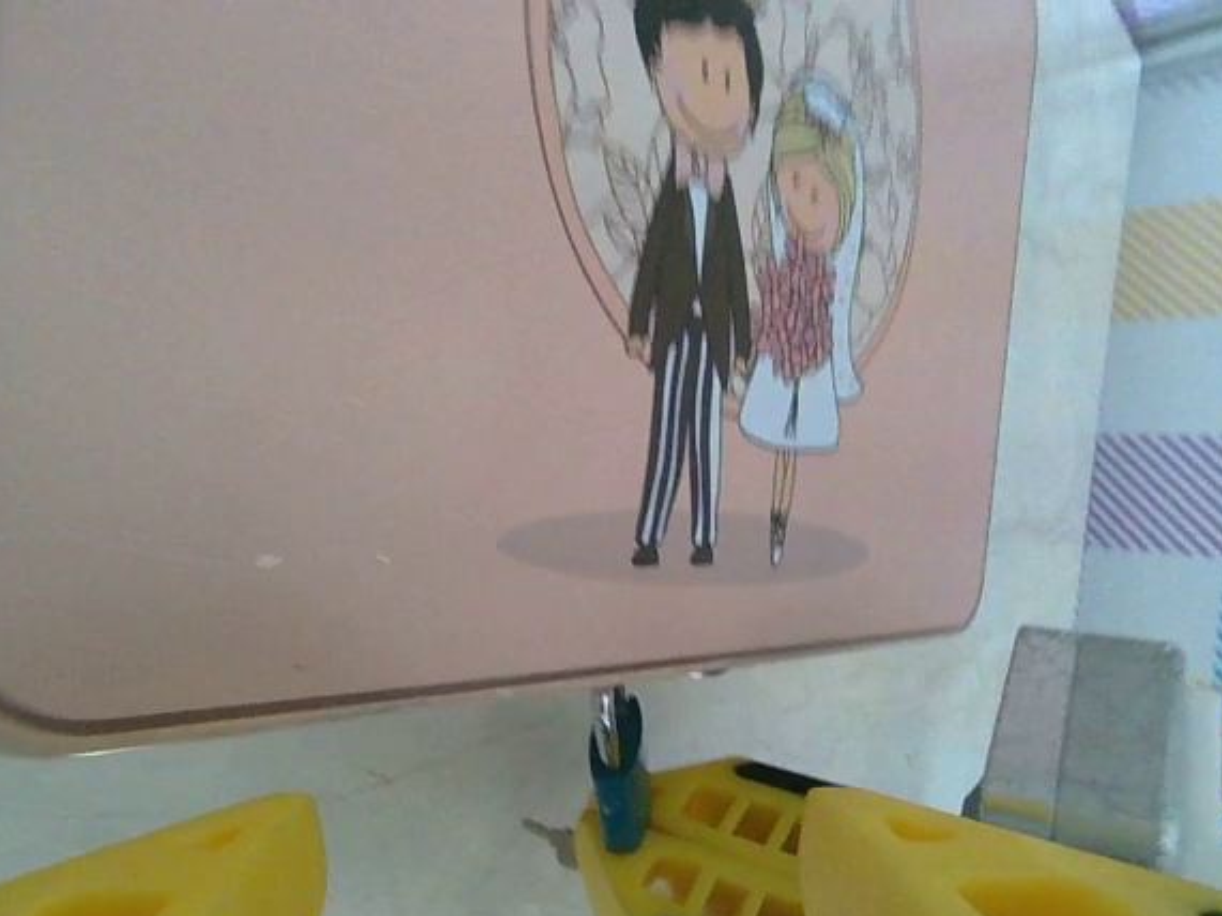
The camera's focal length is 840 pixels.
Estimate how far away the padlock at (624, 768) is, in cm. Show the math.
Physical size ≈ 1.2 cm
Edges: (592, 771), (645, 767)
Size in the image = √((645 - 592)² + (771 - 767)²) = 53 px
Distance from the camera = focal length × physical size / size in the image = 840 × 1.2 / 53 = 19.0 cm
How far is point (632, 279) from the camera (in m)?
0.125
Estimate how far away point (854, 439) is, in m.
0.175
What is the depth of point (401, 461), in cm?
10.0
